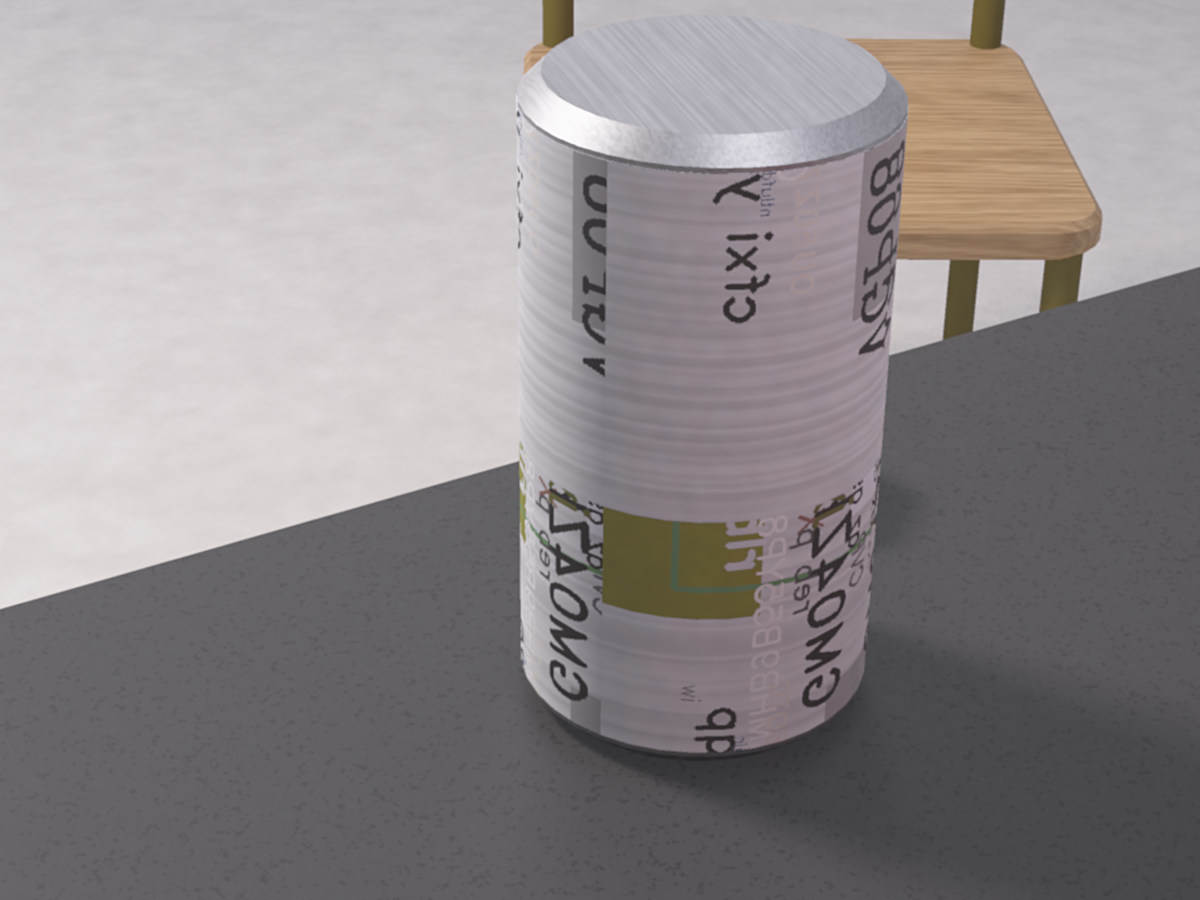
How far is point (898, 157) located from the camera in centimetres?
38.3

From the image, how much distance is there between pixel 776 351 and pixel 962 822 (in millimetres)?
94

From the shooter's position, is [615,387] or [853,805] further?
[853,805]

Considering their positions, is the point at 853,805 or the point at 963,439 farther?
the point at 963,439

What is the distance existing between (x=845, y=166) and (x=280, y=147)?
2748 millimetres

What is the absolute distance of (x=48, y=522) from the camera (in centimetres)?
221.7

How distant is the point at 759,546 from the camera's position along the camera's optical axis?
39.8 centimetres

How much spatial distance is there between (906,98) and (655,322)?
0.06 metres

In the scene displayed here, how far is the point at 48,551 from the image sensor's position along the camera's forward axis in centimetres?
217.1

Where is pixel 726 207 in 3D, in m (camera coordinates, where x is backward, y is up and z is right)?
(-0.366, 0.038, 0.020)

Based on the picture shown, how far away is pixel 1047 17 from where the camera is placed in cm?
354.7

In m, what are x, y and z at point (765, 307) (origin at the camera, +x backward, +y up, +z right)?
(-0.375, 0.023, 0.027)

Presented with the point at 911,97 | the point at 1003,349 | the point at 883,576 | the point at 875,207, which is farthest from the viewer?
the point at 911,97

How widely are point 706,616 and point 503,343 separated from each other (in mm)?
2165

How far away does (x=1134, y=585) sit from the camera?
1.566ft

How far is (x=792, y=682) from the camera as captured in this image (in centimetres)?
41.6

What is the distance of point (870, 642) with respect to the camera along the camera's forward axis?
45.8 cm
